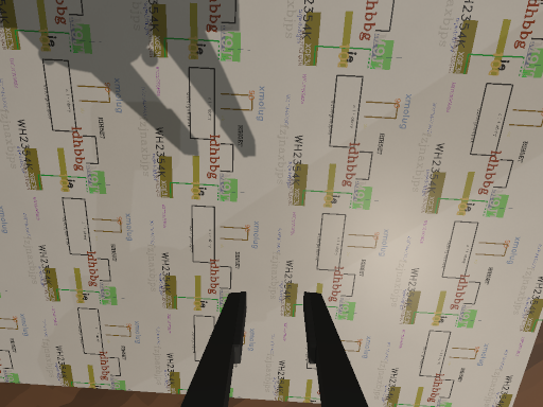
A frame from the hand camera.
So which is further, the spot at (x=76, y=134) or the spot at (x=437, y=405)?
The spot at (x=437, y=405) is deeper.

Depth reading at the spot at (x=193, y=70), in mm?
Looks like 164 millimeters.

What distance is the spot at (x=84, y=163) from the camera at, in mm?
Somewhere near 179 millimeters.

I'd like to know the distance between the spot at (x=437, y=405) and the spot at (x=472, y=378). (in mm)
It comes to 25 millimeters.

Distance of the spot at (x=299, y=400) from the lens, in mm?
It's roughly 223 millimeters from the lens.

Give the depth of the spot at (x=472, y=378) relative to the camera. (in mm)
Maybe 213 millimeters.

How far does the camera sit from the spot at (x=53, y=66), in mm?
I'd say 165 millimeters.

